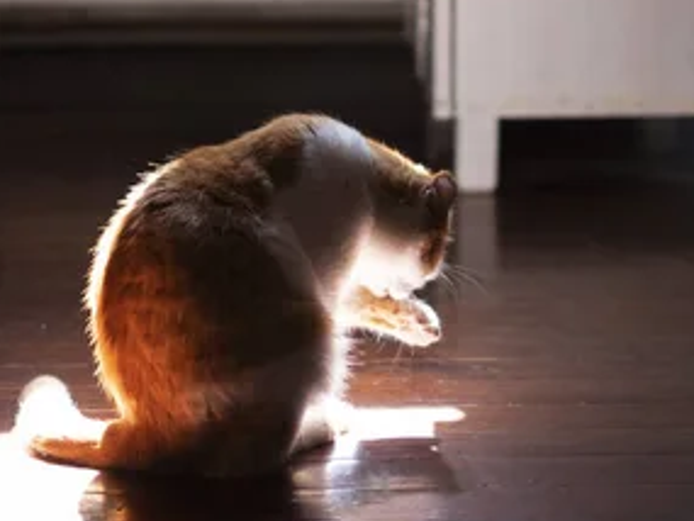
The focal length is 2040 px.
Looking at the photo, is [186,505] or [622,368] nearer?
[186,505]

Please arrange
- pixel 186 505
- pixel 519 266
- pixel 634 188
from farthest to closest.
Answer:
pixel 634 188 > pixel 519 266 > pixel 186 505

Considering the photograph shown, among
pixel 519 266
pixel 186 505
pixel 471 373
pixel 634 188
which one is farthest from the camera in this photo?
pixel 634 188

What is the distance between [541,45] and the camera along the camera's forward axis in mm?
3127

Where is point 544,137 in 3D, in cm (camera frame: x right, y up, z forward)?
(35, 22, 364)

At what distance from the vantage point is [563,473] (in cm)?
184

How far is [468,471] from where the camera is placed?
6.07 feet

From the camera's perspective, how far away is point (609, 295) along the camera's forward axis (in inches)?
98.8

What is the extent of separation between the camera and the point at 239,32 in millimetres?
4778

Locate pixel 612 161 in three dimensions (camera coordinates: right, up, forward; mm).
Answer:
(442, 165, 3416)

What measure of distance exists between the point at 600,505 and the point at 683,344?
55 cm

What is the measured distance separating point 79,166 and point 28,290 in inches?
32.3

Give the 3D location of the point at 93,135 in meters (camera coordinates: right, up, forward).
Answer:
(-0.45, 0.22, 3.62)

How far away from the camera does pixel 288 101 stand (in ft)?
12.7

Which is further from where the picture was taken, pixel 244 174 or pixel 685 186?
pixel 685 186

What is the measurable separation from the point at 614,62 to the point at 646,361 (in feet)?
3.32

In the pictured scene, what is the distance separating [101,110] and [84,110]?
0.11 feet

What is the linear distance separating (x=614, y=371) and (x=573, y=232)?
0.72m

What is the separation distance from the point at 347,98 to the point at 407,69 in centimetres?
39

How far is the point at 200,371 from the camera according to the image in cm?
173

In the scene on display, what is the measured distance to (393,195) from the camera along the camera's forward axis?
76.7 inches

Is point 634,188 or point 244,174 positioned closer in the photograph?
point 244,174

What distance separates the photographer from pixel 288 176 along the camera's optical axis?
72.5 inches
